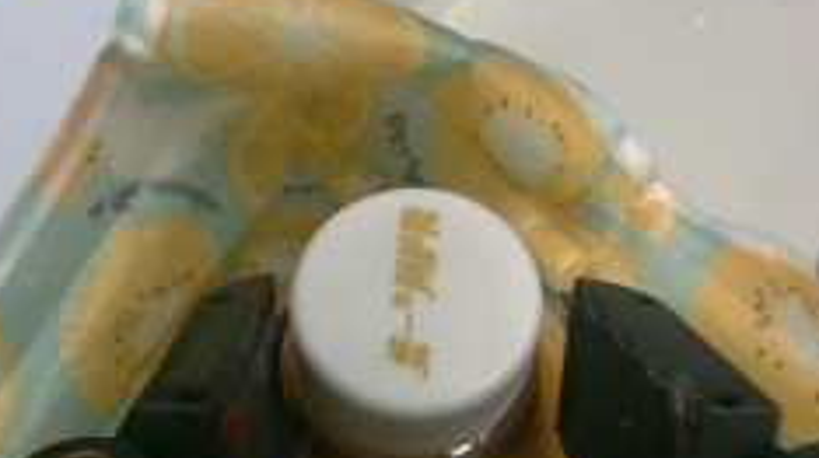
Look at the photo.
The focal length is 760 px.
width of the white cap at (418, 305): 29 mm
deeper of the cloth at (278, 96) and the white cap at (418, 305): The cloth
